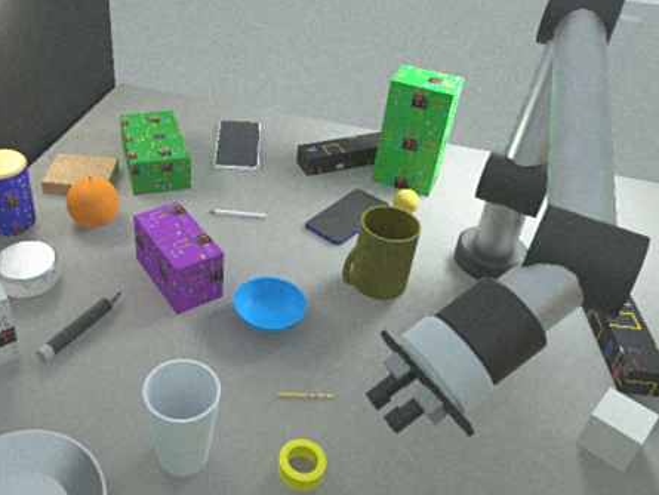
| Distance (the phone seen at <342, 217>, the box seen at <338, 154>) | 143 millimeters |
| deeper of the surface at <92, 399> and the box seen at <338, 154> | the box seen at <338, 154> |
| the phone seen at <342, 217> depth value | 1061 millimeters |
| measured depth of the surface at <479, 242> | 991 millimeters |
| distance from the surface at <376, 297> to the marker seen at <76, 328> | 398 millimeters |
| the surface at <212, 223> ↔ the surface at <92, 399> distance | 358 millimeters |
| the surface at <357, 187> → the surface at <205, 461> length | 572 millimeters |
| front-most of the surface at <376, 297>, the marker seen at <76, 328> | the marker seen at <76, 328> |
